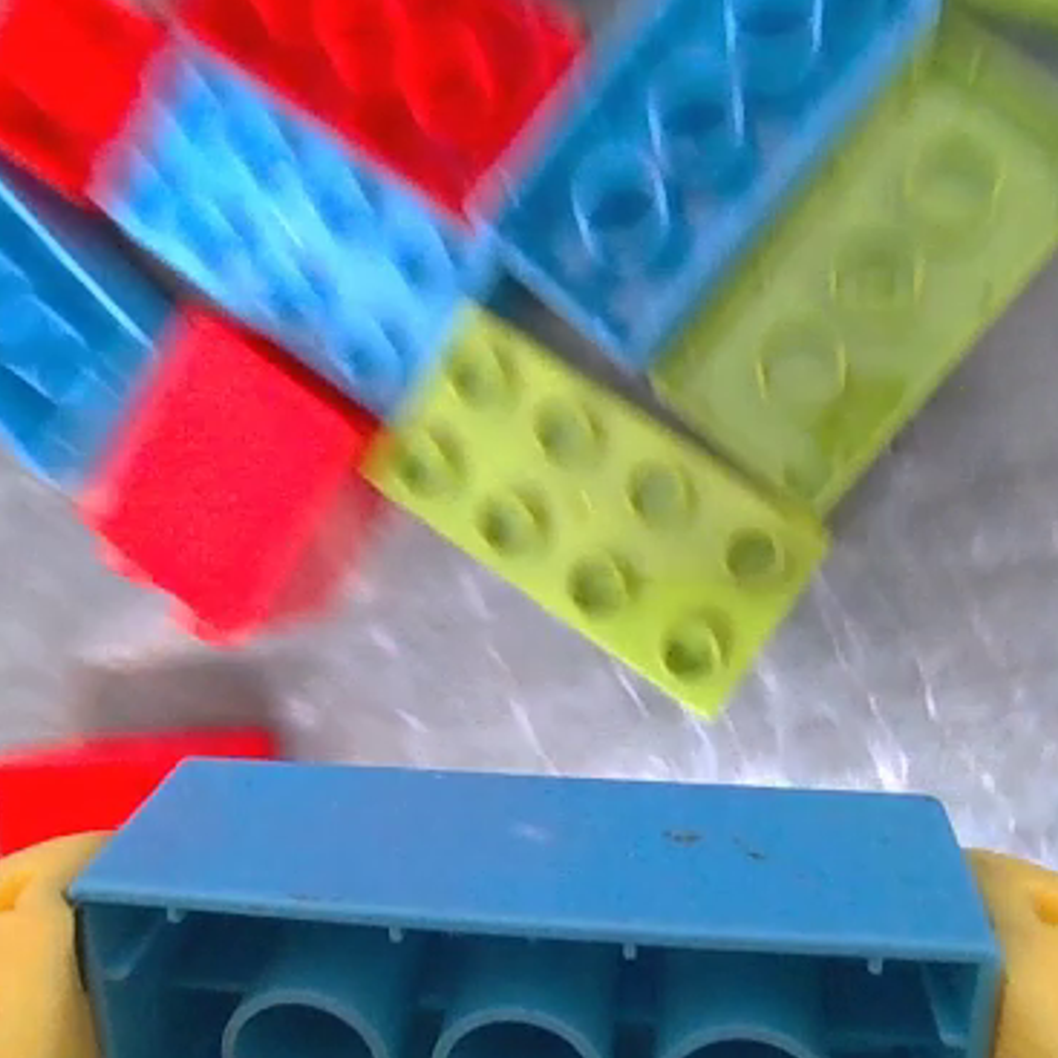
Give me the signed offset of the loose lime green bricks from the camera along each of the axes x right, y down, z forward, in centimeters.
(0.7, 0.2, 16.4)

